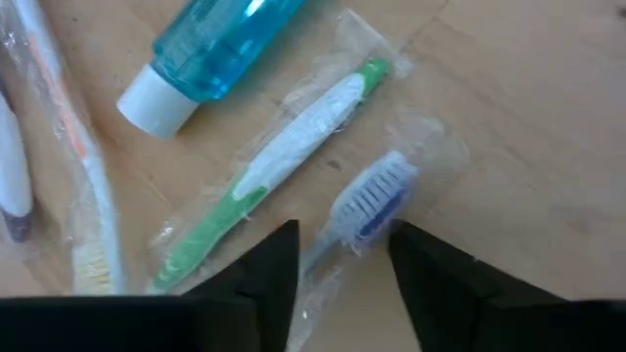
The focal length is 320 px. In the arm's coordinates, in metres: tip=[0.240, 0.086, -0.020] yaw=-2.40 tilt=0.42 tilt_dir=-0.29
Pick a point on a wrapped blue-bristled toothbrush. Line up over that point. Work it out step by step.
Wrapped blue-bristled toothbrush: at (372, 199)
Spot straight below the gripper: (345, 231)
Error right in the picture ~ 0.009 m
Error up in the picture ~ 0.012 m
Picture right, in the arm's axes = (cos(yaw), sin(yaw)) = (cos(-2.40), sin(-2.40)) = (-0.737, -0.675)
Picture up, in the arm's axes = (-sin(yaw), cos(yaw)) = (0.675, -0.737)
Move = error right * picture right + error up * picture up = 0.009 * (-0.737, -0.675) + 0.012 * (0.675, -0.737) = (0.001, -0.015) m
Goal = tip + move = (0.240, 0.086) + (0.001, -0.015) = (0.241, 0.071) m
Length of the move = sqrt(0.001**2 + (-0.015)**2) = 0.015 m
Lined up already (within 0.02 m)? 0.015 < 0.02, so yes
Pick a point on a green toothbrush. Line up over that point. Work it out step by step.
Green toothbrush: at (284, 155)
Spot straight below the gripper: (345, 231)
Error right in the picture ~ -0.017 m
Error up in the picture ~ 0.025 m
Picture right, in the arm's axes = (cos(yaw), sin(yaw)) = (cos(-2.40), sin(-2.40)) = (-0.737, -0.675)
Picture up, in the arm's axes = (-sin(yaw), cos(yaw)) = (0.675, -0.737)
Move = error right * picture right + error up * picture up = -0.017 * (-0.737, -0.675) + 0.025 * (0.675, -0.737) = (0.029, -0.007) m
Goal = tip + move = (0.240, 0.086) + (0.029, -0.007) = (0.269, 0.079) m
Length of the move = sqrt(0.029**2 + (-0.007)**2) = 0.030 m
Lined up already (within 0.02 m)? 0.030 >= 0.02, so no
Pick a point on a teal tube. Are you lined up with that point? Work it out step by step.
Teal tube: at (216, 49)
Spot straight below the gripper: (345, 231)
Error right in the picture ~ -0.036 m
Error up in the picture ~ 0.057 m
Picture right, in the arm's axes = (cos(yaw), sin(yaw)) = (cos(-2.40), sin(-2.40)) = (-0.737, -0.675)
Picture up, in the arm's axes = (-sin(yaw), cos(yaw)) = (0.675, -0.737)
Move = error right * picture right + error up * picture up = -0.036 * (-0.737, -0.675) + 0.057 * (0.675, -0.737) = (0.065, -0.018) m
Goal = tip + move = (0.240, 0.086) + (0.065, -0.018) = (0.305, 0.068) m
Length of the move = sqrt(0.065**2 + (-0.018)**2) = 0.067 m
Lined up (within 0.02 m)? 0.067 >= 0.02, so no
